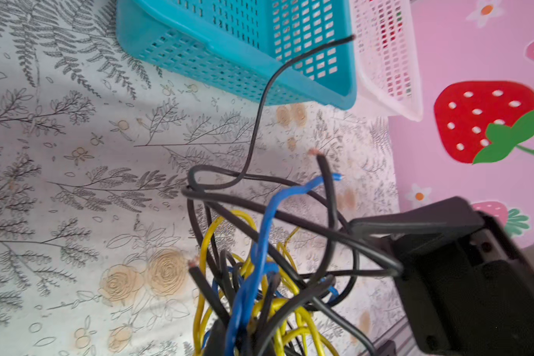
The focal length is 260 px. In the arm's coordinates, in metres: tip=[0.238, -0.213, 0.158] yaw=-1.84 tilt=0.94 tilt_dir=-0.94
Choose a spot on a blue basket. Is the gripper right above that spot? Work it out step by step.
Blue basket: at (223, 8)
Going straight down, the gripper lands at: (114, 288)
Error right in the picture ≈ 0.091 m
Error up in the picture ≈ 0.293 m
Picture right, in the arm's axes = (cos(yaw), sin(yaw)) = (cos(-1.84), sin(-1.84)) = (-0.266, -0.964)
Picture up, in the arm's axes = (-sin(yaw), cos(yaw)) = (0.964, -0.266)
Move = error right × picture right + error up × picture up = 0.091 × (-0.266, -0.964) + 0.293 × (0.964, -0.266) = (0.258, -0.166) m
Target = tip + move = (0.238, -0.213) + (0.258, -0.166) = (0.496, -0.379) m
Distance to move = √(0.258² + (-0.166)²) = 0.307 m
Lined up (within 0.02 m)? 0.307 ≥ 0.02, so no
